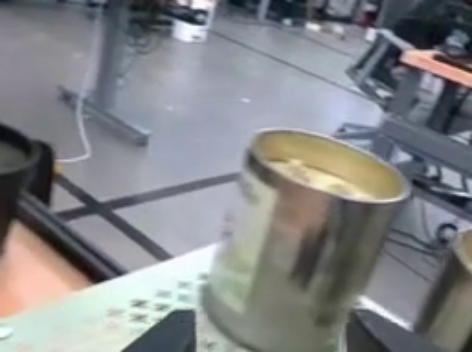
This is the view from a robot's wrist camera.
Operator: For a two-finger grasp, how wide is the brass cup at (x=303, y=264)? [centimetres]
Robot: 7 centimetres
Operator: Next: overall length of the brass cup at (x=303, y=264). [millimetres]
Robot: 110 millimetres
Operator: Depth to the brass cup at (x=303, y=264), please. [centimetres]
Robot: 25 centimetres
